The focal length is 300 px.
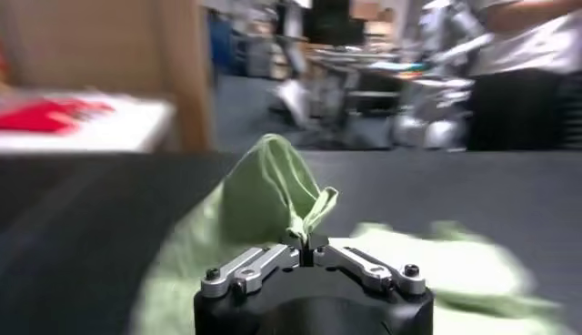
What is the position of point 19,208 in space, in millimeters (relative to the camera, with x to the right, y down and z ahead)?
(-387, 56, 421)

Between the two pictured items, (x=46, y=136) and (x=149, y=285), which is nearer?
(x=149, y=285)

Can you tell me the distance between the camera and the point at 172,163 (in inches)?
22.38

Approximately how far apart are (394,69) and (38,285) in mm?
1956

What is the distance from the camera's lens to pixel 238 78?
6.10 metres

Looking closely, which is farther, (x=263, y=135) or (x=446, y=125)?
(x=263, y=135)

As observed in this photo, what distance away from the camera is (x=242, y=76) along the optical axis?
636.1cm

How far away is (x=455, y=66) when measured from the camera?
95.30 inches

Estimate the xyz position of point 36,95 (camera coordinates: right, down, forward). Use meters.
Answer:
(-0.867, -0.248, 1.005)

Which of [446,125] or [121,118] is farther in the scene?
[446,125]

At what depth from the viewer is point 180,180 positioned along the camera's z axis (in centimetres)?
51.3

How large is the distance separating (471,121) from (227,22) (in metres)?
7.04

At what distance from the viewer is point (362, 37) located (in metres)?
3.88

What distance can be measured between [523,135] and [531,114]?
68 millimetres

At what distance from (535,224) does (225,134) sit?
115.48 inches

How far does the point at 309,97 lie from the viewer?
358.3cm

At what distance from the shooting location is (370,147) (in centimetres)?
294.6
